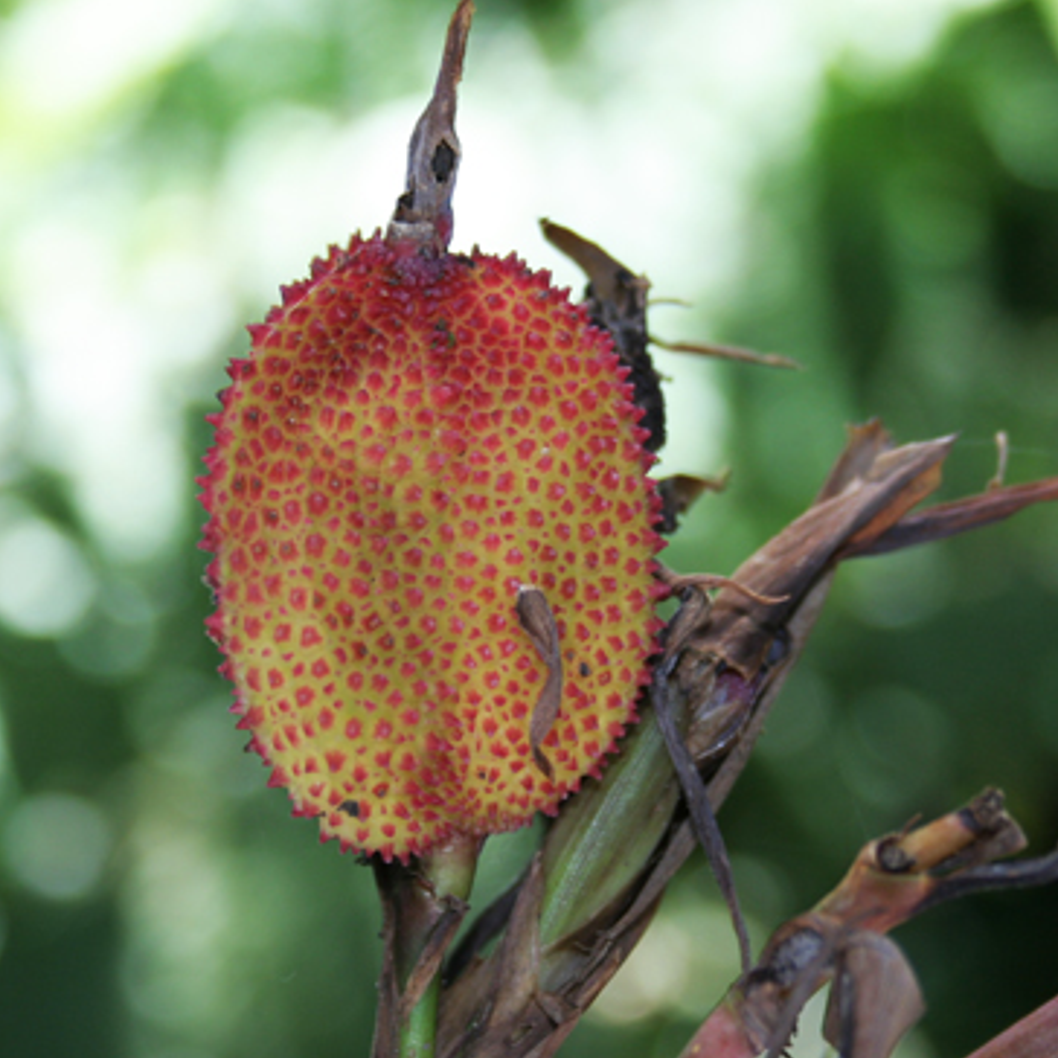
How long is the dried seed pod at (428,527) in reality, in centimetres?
~4.2 centimetres
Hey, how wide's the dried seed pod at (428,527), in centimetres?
~2.2 centimetres
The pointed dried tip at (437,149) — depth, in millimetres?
~103 millimetres
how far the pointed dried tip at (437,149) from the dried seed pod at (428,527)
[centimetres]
~2.0 centimetres
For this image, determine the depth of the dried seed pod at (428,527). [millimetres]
~99 millimetres
